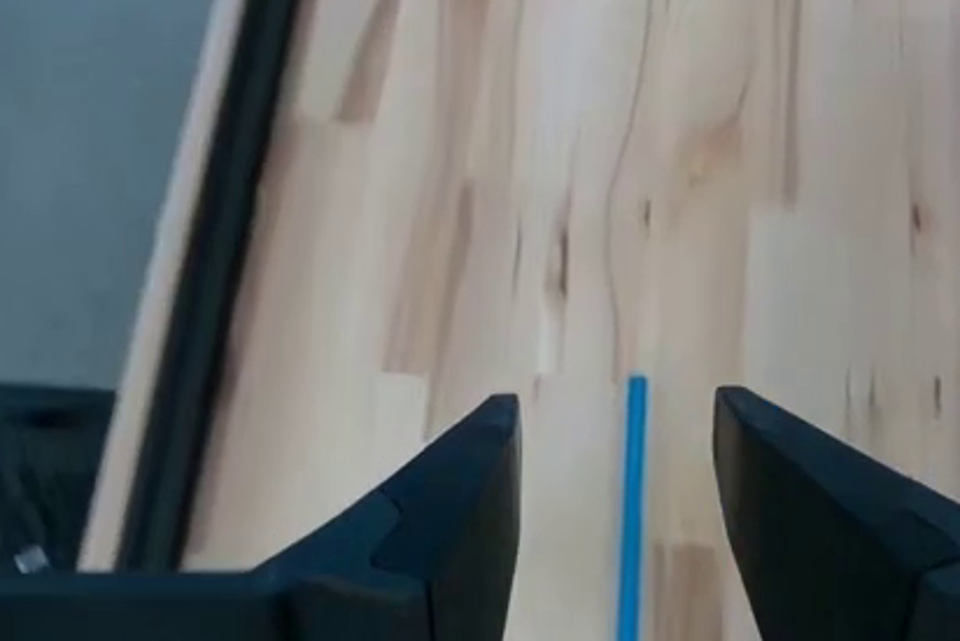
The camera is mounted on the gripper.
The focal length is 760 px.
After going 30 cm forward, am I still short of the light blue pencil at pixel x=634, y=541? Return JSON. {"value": false}
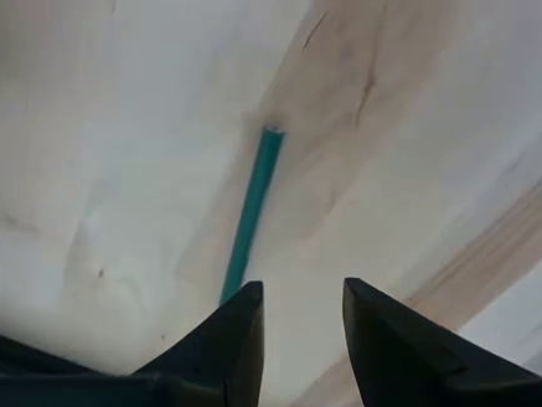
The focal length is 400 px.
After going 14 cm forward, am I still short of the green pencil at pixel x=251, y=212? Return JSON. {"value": false}
